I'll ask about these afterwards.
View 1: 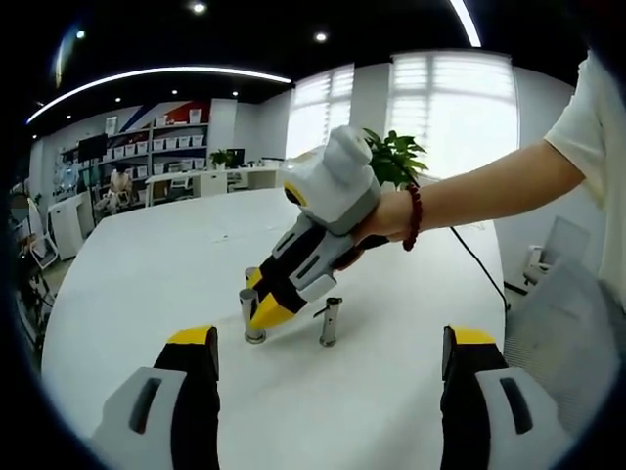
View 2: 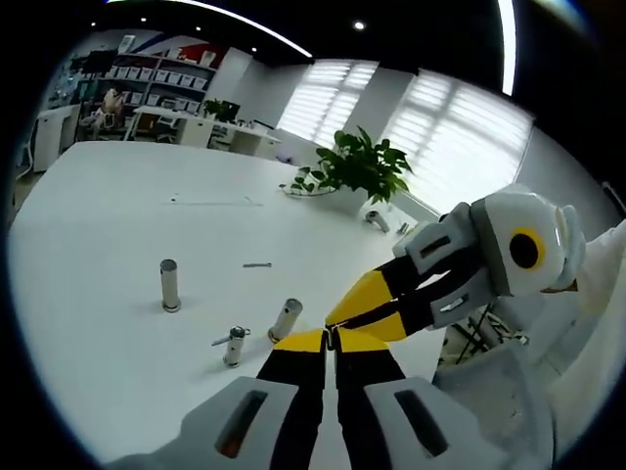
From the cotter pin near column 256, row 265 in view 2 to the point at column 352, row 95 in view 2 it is 3403 mm.
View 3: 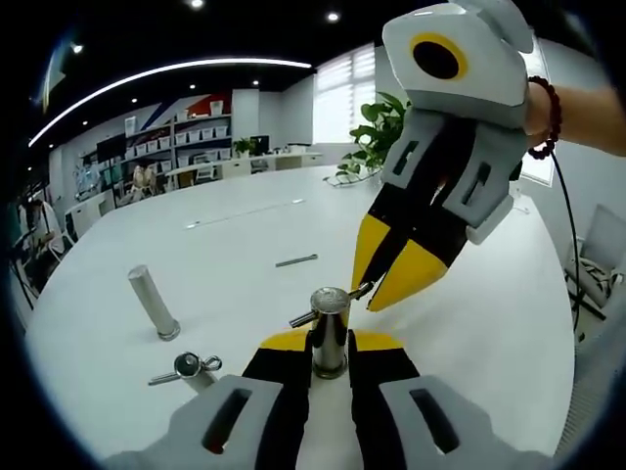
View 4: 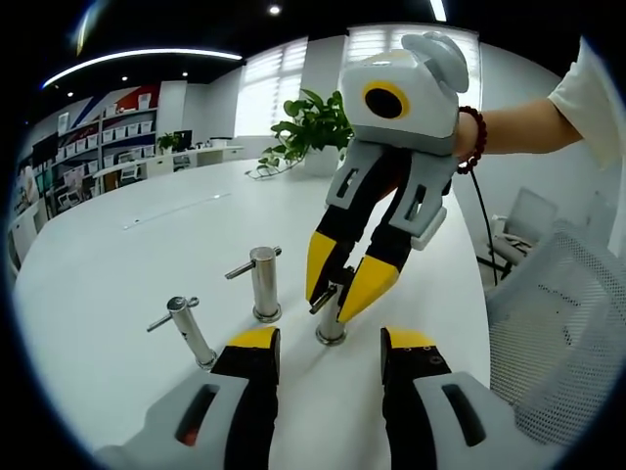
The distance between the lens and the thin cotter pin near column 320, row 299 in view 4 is 123 mm.
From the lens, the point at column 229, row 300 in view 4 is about 178 mm away.
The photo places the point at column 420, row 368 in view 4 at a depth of 64 mm.
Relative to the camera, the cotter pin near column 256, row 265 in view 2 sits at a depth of 333 mm.
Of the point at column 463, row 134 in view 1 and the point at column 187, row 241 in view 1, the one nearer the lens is the point at column 187, row 241 in view 1.
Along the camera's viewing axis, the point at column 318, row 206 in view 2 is 773 mm out.
